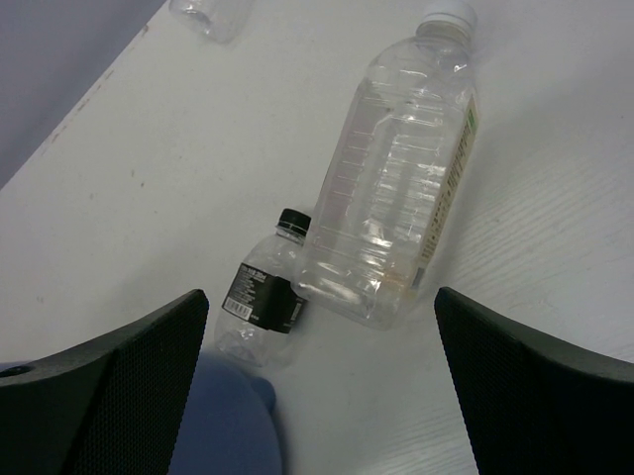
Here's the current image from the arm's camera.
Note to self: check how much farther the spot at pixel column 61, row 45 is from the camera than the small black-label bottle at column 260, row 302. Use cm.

The spot at pixel column 61, row 45 sits 22.3 cm further back.

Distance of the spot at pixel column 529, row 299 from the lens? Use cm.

Looks like 27.1 cm.

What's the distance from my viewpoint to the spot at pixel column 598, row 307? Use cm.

25.2 cm, roughly.

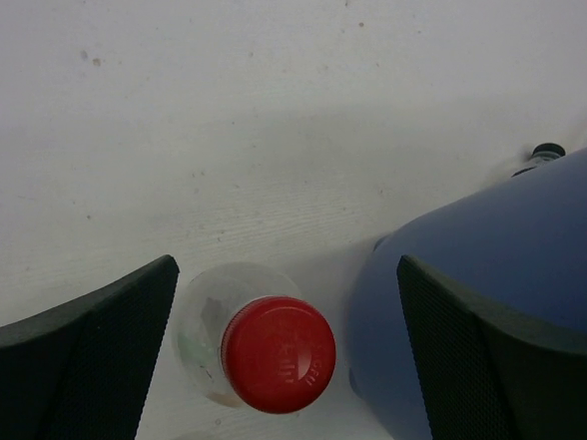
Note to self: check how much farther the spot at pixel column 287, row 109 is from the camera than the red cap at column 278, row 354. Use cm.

The spot at pixel column 287, row 109 sits 26.4 cm further back.

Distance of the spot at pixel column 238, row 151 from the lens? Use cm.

Looks like 34.9 cm.

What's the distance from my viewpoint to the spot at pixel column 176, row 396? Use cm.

30.2 cm, roughly.

